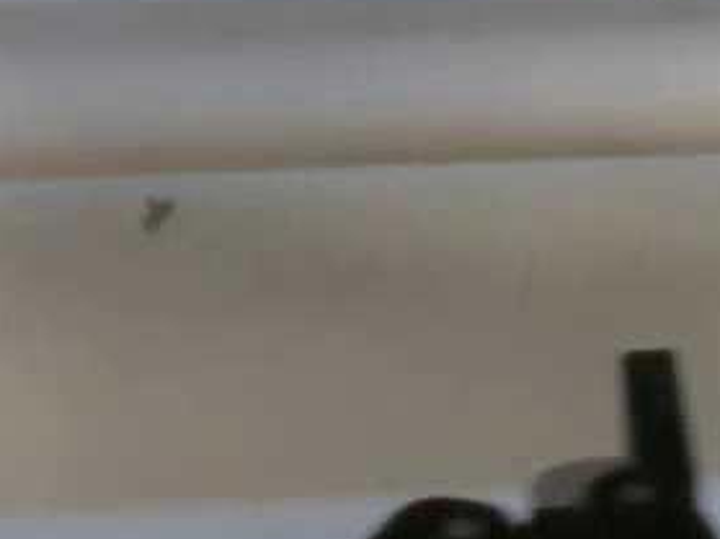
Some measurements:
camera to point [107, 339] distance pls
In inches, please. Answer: Roughly 11.4 inches.
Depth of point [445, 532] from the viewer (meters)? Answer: Roughly 0.134 meters.
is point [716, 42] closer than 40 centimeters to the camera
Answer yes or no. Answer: Yes.
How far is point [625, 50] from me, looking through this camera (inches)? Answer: Roughly 6.6 inches.
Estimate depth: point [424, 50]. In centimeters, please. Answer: Roughly 16.9 centimeters.
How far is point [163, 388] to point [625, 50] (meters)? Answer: Roughly 0.141 meters.
